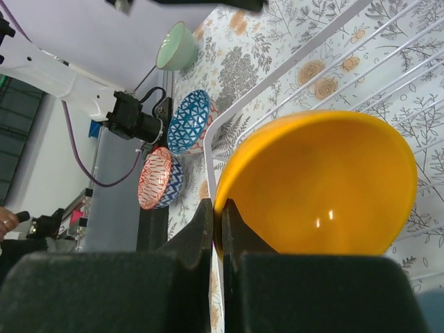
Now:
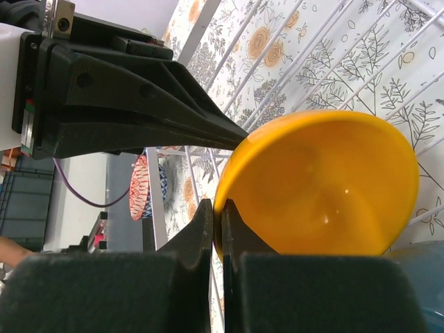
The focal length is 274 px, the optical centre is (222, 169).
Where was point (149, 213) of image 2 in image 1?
[161, 205]
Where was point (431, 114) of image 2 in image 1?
out of view
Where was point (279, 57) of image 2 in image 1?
[331, 94]
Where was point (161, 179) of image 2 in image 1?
[180, 174]
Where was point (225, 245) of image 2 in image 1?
on the gripper
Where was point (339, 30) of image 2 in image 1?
[399, 88]
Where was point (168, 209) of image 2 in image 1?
[177, 204]
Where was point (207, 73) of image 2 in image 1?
[245, 85]
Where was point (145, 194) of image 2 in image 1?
[154, 184]
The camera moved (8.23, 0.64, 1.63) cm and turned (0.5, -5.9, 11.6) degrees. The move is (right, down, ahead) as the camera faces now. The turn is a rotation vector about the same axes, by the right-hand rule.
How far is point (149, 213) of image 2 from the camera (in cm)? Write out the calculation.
Match in image 1: (161, 205)
Lens distortion: small
With the camera's turn undone = (161, 205) rotated by (-0.5, 5.9, -11.6) degrees = (198, 215)
Shift in x = 198 − 149 = 49 px
Pixels from centre = 198 − 222 = -24 px
Depth = (focal length × move right − pixels from centre × move ahead) / shift = (274 × 8.23 − (-24) × 1.63) / 49 = (2255.02 − (-39.12)) / 49 = 2294.14 / 49 = 46.8 cm
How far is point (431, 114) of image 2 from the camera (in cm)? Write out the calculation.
Match in image 1: out of view, so can't triangulate
Estimated depth ≈ 16.9 cm
